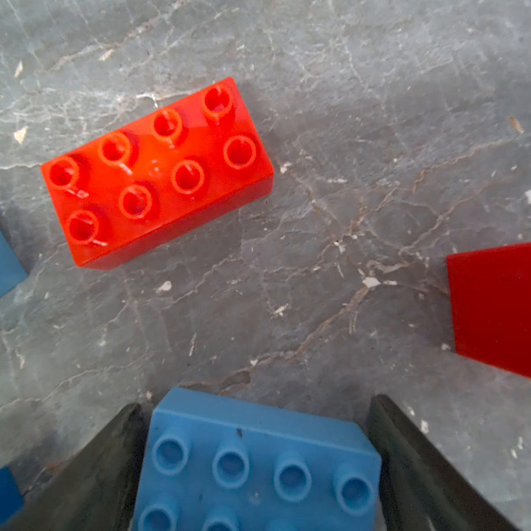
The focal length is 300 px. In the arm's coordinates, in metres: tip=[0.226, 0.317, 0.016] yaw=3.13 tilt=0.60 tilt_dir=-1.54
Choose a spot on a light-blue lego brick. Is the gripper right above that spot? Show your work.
Light-blue lego brick: pixel (248, 467)
Spot straight below the gripper: (256, 427)
Offset right in the picture ≈ -0.002 m
Offset up in the picture ≈ -0.002 m
Picture right, in the arm's axes = (cos(yaw), sin(yaw)) = (cos(3.13), sin(3.13)) = (-1.000, 0.012)
Picture up, in the arm's axes = (-sin(yaw), cos(yaw)) = (-0.012, -1.000)
Move = offset right * picture right + offset up * picture up = -0.002 * (-1.000, 0.012) + (-0.002) * (-0.012, -1.000) = (0.002, 0.002) m
New position = tip + move = (0.226, 0.317) + (0.002, 0.002) = (0.228, 0.319) m
Distance to move = sqrt(0.002^2 + 0.002^2) = 0.003 m
Lined up (within 0.02 m)? 0.003 < 0.02, so yes
